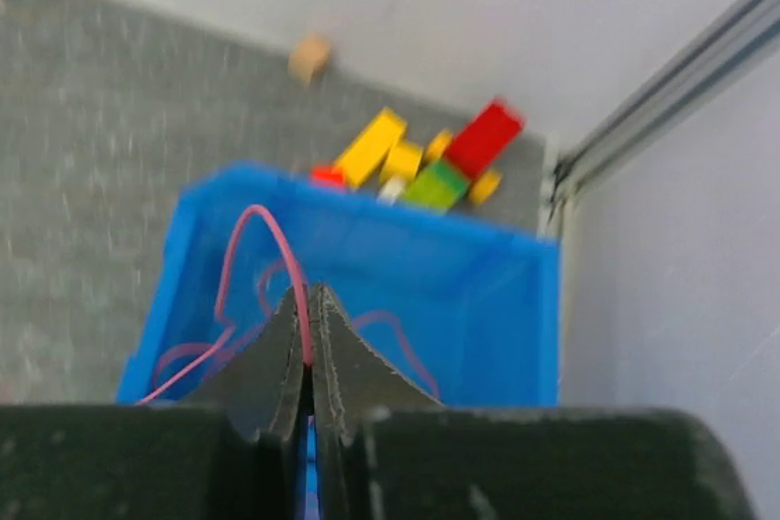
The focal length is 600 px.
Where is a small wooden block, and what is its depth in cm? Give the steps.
Position in the image: (310, 57)
Opposite edges: (296, 77), (325, 38)
Span in the image = sqrt((325 - 296)**2 + (77 - 38)**2) = 49 px
True span ~ 4.1 cm
Depth = focal length * true span / span in the image = 600 * 4.1 / 49 = 50.2 cm
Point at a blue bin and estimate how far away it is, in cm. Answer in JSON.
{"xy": [508, 296], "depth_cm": 39.6}
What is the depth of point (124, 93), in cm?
48.5
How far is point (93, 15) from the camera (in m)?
0.509
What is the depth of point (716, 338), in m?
0.347
